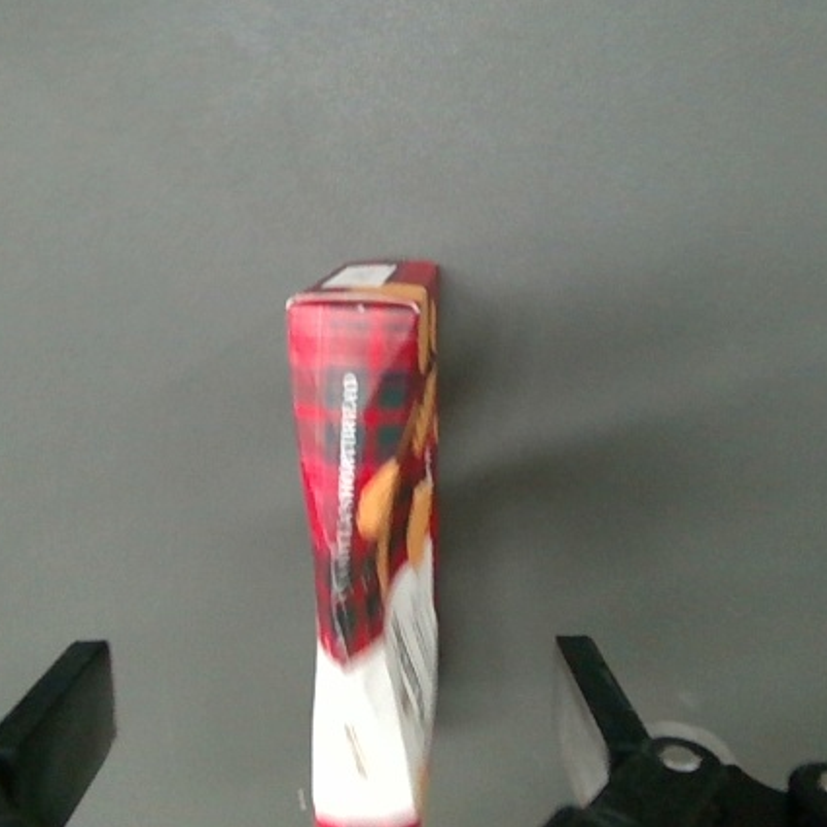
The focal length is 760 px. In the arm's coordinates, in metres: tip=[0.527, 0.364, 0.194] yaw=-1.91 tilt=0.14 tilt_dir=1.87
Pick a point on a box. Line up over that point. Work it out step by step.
Box: pixel (376, 508)
Spot straight below the gripper: (372, 500)
Error right in the picture ≈ 0.001 m
Error up in the picture ≈ -0.004 m
Picture right, in the arm's axes = (cos(yaw), sin(yaw)) = (cos(-1.91), sin(-1.91)) = (-0.333, -0.943)
Picture up, in the arm's axes = (-sin(yaw), cos(yaw)) = (0.943, -0.333)
Move = error right × picture right + error up × picture up = 0.001 × (-0.333, -0.943) + (-0.004) × (0.943, -0.333) = (-0.004, 0.000) m
New position = tip + move = (0.527, 0.364) + (-0.004, 0.000) = (0.523, 0.364) m
Distance to move = √((-0.004)² + 0.000²) = 0.004 m
Lined up already (within 0.02 m)? 0.004 < 0.02, so yes
